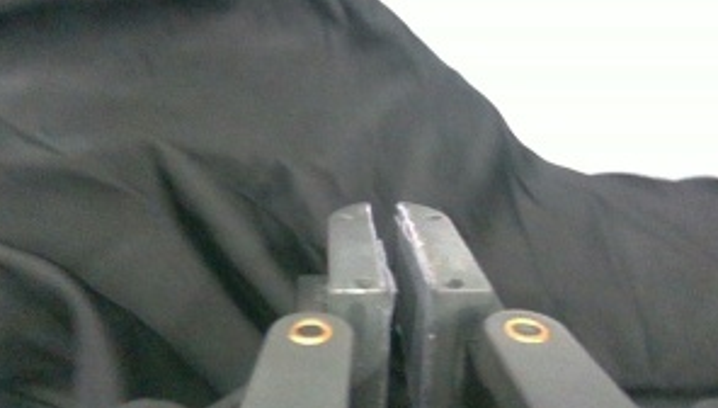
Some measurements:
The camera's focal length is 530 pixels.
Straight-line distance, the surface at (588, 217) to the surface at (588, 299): 27 millimeters.
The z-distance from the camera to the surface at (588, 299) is 138 millimeters.
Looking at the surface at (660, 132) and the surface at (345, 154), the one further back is the surface at (660, 132).
